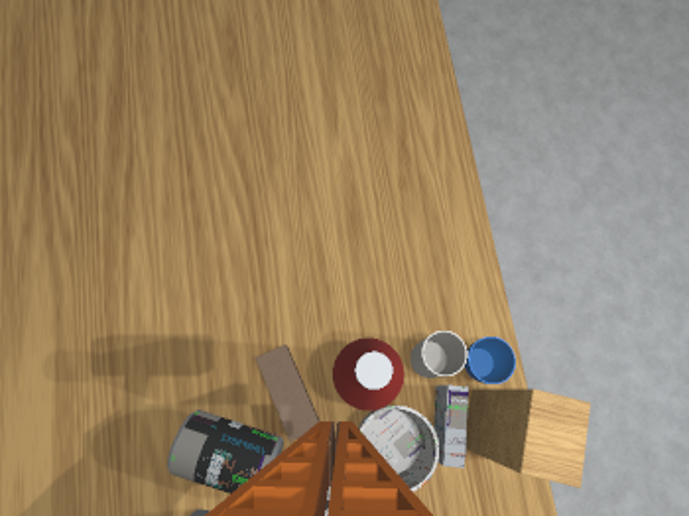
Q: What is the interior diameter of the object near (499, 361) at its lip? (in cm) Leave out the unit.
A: 5.5
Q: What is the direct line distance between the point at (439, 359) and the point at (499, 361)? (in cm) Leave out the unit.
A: 7.6
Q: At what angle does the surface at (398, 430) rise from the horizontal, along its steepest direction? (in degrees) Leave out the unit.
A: 0
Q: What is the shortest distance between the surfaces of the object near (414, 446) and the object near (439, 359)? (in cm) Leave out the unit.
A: 4.5
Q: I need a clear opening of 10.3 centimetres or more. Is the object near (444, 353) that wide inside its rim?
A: no
